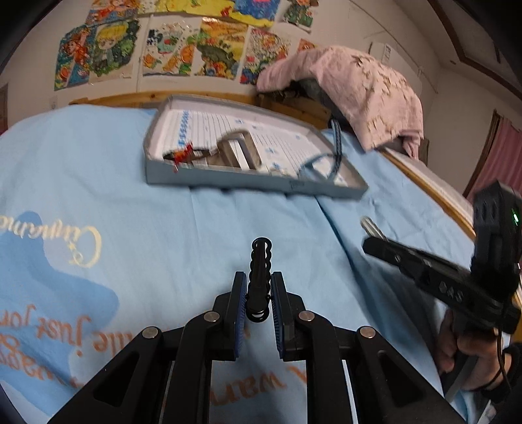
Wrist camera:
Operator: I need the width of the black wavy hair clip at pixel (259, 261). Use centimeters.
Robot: 1.2 centimeters
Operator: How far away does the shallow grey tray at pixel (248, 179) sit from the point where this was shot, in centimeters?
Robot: 23.0 centimeters
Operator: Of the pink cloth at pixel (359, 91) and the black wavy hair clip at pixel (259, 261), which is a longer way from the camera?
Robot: the pink cloth
